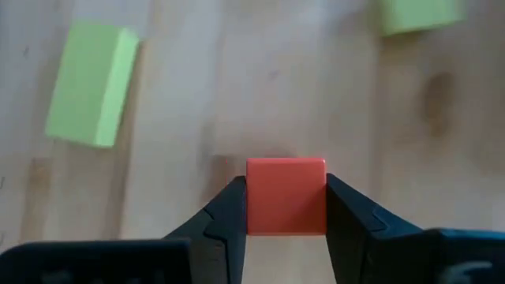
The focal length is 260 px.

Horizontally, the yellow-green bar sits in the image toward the left.
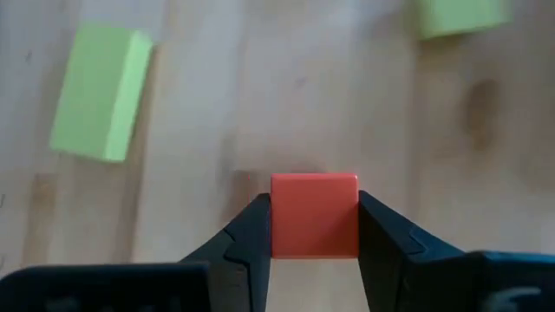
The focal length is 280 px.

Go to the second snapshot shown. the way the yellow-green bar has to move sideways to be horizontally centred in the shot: right.
